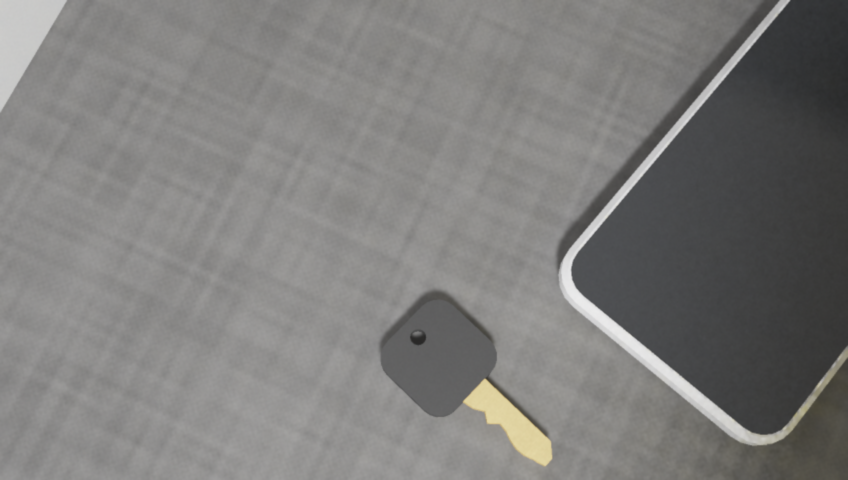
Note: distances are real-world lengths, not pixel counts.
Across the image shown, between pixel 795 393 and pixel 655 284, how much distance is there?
42 millimetres

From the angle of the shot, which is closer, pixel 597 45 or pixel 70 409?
pixel 70 409

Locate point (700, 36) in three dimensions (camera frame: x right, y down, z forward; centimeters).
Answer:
(7.5, -5.5, 29.5)

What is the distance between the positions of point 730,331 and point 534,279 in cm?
5.0

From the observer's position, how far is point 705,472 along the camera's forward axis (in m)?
0.267

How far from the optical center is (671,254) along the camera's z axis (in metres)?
0.272

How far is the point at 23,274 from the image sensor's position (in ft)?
0.905

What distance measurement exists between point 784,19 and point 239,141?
147 mm

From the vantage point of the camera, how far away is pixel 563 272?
272 millimetres

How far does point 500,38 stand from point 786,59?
0.075 metres

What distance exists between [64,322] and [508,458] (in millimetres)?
115

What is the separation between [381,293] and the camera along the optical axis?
0.276 m

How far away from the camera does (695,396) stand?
0.868 feet

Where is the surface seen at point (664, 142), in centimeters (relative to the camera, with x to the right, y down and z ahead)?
(6.2, -2.5, 28.0)

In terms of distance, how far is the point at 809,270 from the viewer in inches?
10.69

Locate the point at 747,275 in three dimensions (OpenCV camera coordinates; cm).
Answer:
(8.0, 0.9, 27.1)

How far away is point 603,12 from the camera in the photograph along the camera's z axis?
29.6 centimetres

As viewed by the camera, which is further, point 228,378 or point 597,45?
point 597,45

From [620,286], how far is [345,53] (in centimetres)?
9.5

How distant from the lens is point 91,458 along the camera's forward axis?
26.5 cm
